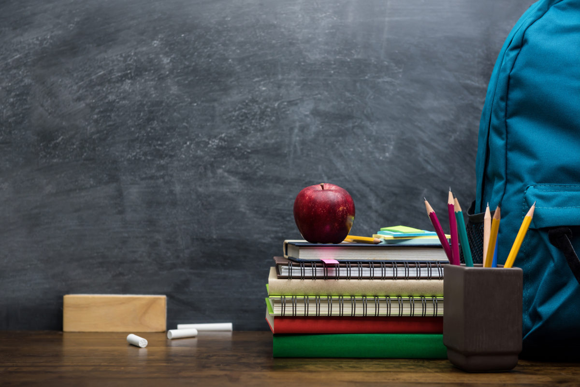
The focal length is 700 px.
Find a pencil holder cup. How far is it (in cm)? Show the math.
Location: (482, 317)
Opposite edges: (480, 264), (485, 371)
Span in the image = sqrt((485 - 480)^2 + (371 - 264)^2) = 107 px
Actual span: about 11.6 cm
Distance = focal length * actual span / span in the image = 700 * 11.6 / 107 = 75.9 cm
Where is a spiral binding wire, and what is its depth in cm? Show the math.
Location: (362, 302)
Opposite edges: (281, 305), (438, 306)
Span in the image = sqrt((438 - 281)^2 + (306 - 305)^2) = 157 px
Actual span: about 18.6 cm
Distance = focal length * actual span / span in the image = 700 * 18.6 / 157 = 82.9 cm
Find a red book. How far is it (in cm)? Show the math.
Location: (353, 324)
Opposite edges: (269, 324), (441, 324)
Span in the image = 441 - 269 = 172 px
Actual span: about 20.6 cm
Distance = focal length * actual span / span in the image = 700 * 20.6 / 172 = 83.8 cm
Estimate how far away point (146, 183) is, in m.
1.03
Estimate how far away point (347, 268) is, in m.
0.83
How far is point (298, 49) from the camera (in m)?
1.06
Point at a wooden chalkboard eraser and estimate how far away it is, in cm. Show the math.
Location: (113, 313)
Opposite edges: (63, 313), (166, 313)
Span in the image = 166 - 63 = 103 px
Actual span: about 14.8 cm
Distance = focal length * actual span / span in the image = 700 * 14.8 / 103 = 100.6 cm
